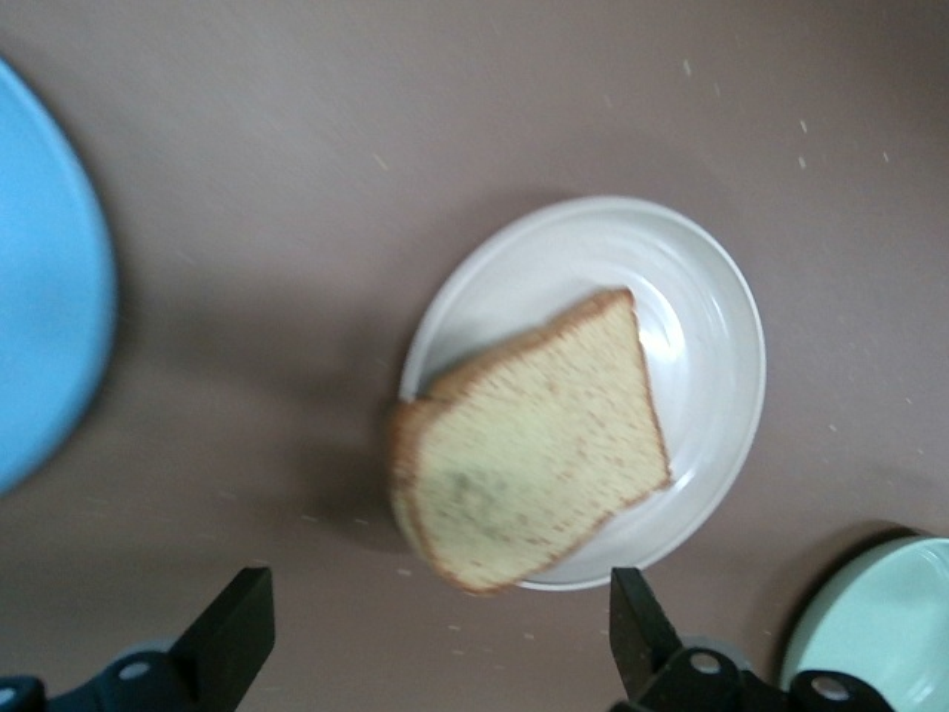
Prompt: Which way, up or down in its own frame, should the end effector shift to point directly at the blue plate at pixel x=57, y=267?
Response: Up

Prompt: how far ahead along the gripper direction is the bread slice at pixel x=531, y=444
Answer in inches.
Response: 3.9 inches

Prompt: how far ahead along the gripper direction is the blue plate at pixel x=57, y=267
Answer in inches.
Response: 2.1 inches

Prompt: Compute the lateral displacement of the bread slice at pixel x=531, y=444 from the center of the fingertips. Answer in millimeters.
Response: Right by 34 millimeters

